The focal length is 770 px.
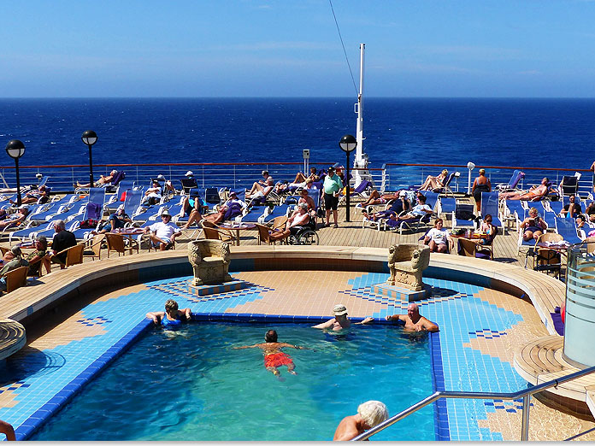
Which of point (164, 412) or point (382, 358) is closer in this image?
point (164, 412)

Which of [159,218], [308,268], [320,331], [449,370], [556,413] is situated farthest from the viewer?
[159,218]

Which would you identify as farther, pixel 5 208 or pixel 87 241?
pixel 5 208

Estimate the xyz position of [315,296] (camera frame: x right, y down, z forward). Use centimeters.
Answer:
(22, 89, 937)

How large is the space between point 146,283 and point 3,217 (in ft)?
15.0

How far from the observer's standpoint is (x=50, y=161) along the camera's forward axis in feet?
228

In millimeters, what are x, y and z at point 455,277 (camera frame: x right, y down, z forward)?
(2064, 711, 10053)

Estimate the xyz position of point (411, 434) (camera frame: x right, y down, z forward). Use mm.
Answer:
(847, 1570, 5710)

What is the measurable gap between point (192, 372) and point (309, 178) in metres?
11.0

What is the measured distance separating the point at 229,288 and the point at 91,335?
2139 millimetres

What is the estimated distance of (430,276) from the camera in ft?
33.6

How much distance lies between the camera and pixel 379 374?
23.1 ft

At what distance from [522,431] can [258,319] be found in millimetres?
4669

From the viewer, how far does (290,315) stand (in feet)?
27.8

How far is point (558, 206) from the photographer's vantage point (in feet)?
51.8

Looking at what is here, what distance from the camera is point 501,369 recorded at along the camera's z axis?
6.78m

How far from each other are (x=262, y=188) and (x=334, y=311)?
9.09m

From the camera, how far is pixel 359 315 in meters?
8.53

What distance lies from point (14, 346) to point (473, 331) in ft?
14.4

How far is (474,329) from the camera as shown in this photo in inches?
315

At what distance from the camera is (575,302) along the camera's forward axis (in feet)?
18.9

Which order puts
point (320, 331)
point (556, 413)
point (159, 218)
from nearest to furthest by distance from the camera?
1. point (556, 413)
2. point (320, 331)
3. point (159, 218)
